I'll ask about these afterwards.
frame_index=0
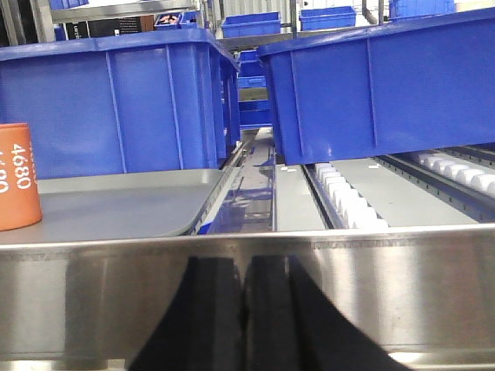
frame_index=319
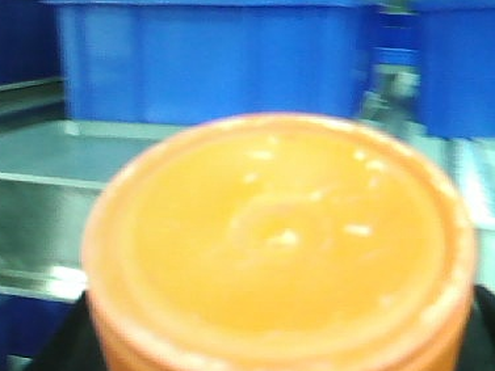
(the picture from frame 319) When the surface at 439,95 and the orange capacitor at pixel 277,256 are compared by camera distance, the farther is the surface at 439,95.
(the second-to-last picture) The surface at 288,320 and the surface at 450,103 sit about 56.8 cm from each other.
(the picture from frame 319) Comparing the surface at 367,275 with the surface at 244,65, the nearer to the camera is the surface at 367,275.
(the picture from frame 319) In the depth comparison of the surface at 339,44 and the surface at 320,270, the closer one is the surface at 320,270.
